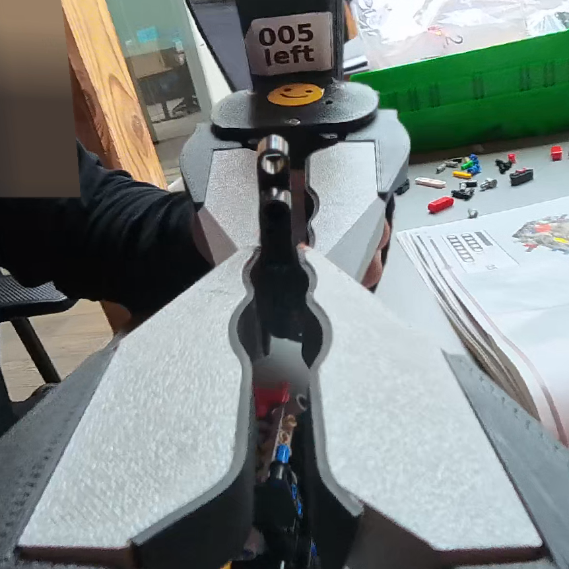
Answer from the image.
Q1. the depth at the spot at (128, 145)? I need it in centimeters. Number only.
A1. 107.7

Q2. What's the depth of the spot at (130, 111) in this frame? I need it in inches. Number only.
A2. 43.5

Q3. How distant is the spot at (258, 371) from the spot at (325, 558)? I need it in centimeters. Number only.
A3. 23.3

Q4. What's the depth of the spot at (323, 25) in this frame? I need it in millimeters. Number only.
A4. 233

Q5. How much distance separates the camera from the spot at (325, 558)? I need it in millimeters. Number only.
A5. 77

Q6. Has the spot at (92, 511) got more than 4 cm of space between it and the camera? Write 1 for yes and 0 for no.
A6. 1

